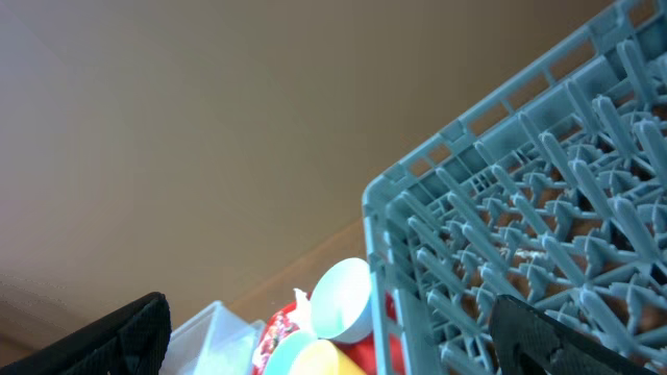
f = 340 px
### Give the straight-line distance between the rack at (521, 209) and the tool tip. Reply in plain English.
Around 30.7 cm to the rack at (521, 209).

